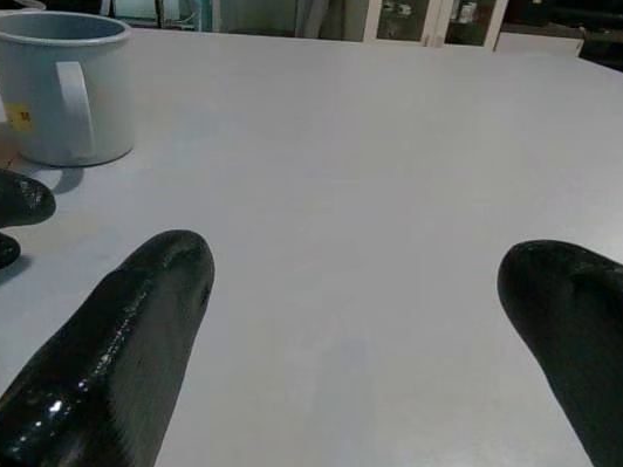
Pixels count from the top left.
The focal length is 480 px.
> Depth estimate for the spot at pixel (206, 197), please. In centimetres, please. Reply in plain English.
That's 28.4 centimetres.
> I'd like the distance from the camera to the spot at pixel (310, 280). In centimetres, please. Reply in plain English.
That's 23.1 centimetres.
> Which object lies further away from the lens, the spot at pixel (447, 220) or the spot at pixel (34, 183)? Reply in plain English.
That would be the spot at pixel (447, 220).
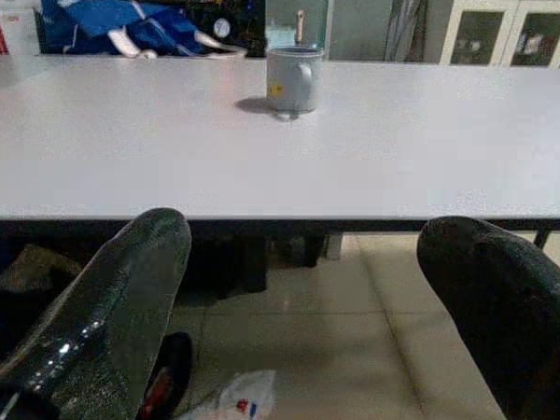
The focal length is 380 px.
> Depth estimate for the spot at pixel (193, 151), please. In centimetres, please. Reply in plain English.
That's 39.5 centimetres.
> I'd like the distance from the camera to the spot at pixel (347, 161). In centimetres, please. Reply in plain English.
That's 38.8 centimetres.
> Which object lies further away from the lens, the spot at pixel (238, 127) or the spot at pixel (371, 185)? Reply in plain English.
That would be the spot at pixel (238, 127).
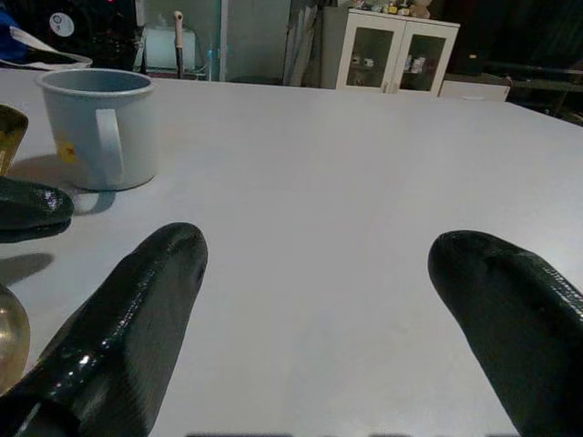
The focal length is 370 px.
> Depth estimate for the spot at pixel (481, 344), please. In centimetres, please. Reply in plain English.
That's 8.5 centimetres.
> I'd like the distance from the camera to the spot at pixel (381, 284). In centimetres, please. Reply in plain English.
That's 23.3 centimetres.
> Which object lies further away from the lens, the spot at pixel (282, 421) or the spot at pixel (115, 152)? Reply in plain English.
That would be the spot at pixel (115, 152).
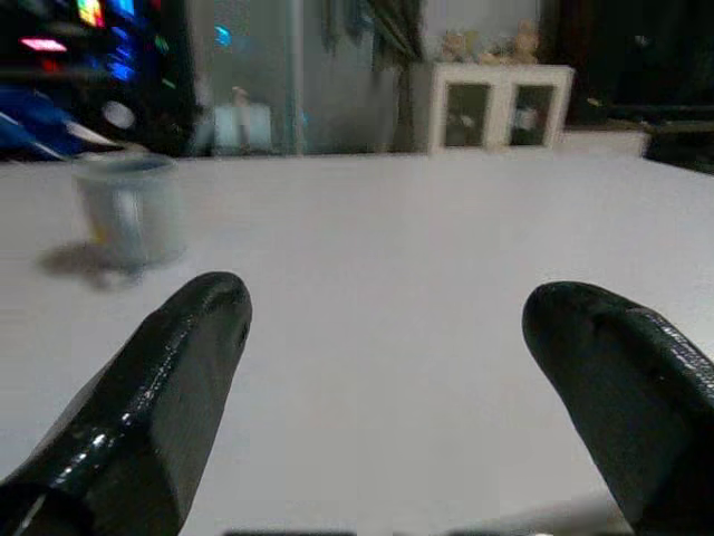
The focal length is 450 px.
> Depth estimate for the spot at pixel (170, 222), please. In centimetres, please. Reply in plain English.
That's 37.6 centimetres.
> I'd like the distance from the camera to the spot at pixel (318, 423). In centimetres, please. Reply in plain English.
That's 21.9 centimetres.
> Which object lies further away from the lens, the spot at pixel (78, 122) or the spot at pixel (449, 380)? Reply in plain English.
That would be the spot at pixel (78, 122).
